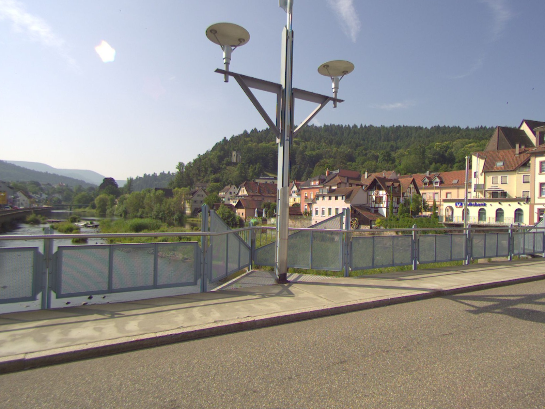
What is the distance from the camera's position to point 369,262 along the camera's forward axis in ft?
25.5

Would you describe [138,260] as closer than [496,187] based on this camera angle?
Yes

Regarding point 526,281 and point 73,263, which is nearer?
point 73,263

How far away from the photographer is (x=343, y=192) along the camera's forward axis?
77.1 meters

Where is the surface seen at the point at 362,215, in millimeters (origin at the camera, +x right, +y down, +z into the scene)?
(19617, 2376, 72328)

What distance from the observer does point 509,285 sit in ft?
22.6

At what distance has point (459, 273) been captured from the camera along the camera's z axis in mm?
7517

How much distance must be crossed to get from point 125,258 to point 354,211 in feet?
236

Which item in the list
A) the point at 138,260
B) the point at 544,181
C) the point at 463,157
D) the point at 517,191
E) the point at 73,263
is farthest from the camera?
the point at 517,191

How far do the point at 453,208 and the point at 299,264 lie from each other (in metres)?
57.7

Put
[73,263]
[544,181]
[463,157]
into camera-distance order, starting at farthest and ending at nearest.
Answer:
[544,181] → [463,157] → [73,263]

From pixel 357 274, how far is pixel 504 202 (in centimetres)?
3675

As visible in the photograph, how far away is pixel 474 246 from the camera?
9775 millimetres

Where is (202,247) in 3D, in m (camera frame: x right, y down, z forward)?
(-1.21, 0.72, 5.81)

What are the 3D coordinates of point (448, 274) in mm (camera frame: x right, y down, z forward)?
(3956, 1507, 7457)

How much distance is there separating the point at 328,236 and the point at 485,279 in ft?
10.9

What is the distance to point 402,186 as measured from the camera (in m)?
79.2

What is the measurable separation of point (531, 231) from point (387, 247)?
701cm

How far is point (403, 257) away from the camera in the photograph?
8320 millimetres

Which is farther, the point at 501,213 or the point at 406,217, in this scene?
the point at 406,217

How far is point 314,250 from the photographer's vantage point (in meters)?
7.49

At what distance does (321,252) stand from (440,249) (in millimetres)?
3805

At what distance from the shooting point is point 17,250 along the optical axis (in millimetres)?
4569
